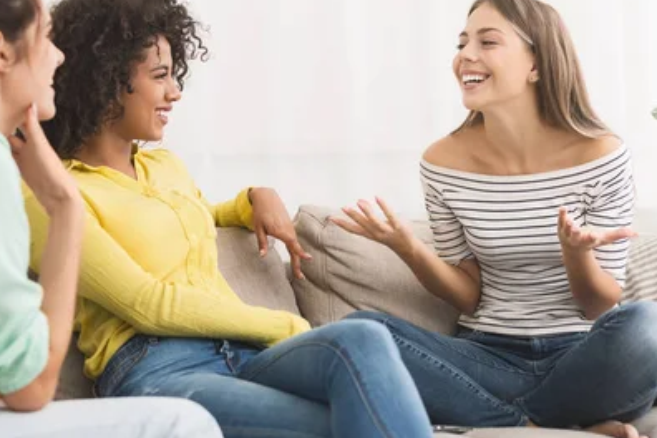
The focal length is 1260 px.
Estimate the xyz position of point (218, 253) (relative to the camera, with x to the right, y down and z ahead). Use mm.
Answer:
(-221, 68, 2525)

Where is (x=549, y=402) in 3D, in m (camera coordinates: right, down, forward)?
(0.41, 0.34, 2.32)

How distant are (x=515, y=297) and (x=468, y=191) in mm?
230

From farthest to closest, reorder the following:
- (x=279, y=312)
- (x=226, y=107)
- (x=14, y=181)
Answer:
(x=226, y=107), (x=279, y=312), (x=14, y=181)

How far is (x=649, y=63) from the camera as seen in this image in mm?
3544

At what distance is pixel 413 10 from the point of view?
11.2 ft

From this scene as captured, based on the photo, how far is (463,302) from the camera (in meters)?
2.56

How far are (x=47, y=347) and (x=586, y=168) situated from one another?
1256 millimetres

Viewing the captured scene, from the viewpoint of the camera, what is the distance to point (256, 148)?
10.9 ft

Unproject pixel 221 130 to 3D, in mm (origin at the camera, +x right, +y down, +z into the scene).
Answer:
(-283, -234, 3323)

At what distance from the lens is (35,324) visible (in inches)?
61.5

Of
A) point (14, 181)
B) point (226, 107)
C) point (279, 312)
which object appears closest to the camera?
point (14, 181)

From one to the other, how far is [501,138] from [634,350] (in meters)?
0.56

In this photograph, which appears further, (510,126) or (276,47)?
(276,47)

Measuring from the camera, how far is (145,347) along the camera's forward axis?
209 centimetres

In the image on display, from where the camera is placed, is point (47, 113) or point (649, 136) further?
point (649, 136)

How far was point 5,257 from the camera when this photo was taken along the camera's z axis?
153 centimetres

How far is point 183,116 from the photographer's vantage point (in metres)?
3.27

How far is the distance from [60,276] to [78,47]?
73 cm

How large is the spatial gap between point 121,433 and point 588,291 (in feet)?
3.54

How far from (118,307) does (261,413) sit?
0.31 meters

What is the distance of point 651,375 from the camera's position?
7.36 ft

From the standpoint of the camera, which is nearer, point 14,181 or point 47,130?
point 14,181
